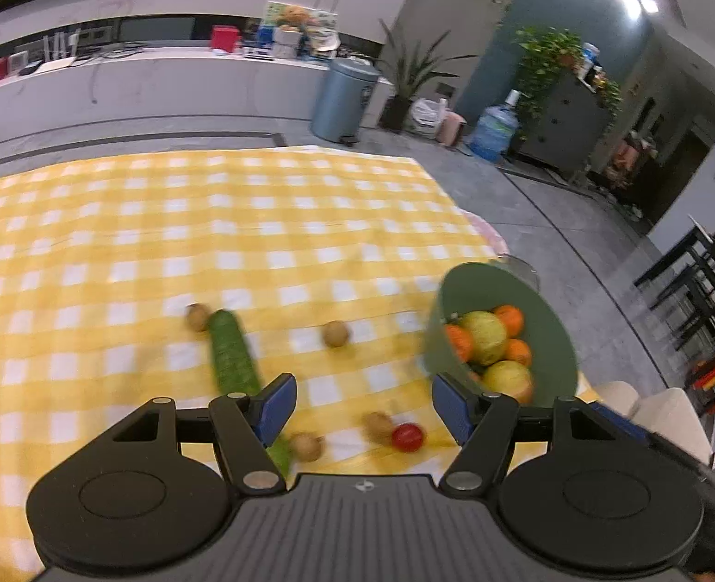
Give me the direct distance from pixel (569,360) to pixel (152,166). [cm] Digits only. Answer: 62.7
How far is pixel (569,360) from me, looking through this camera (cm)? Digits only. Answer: 34.6
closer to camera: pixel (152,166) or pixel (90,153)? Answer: pixel (152,166)
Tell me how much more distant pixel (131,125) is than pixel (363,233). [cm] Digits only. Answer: 72.3
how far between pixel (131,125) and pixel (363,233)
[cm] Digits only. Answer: 144.0
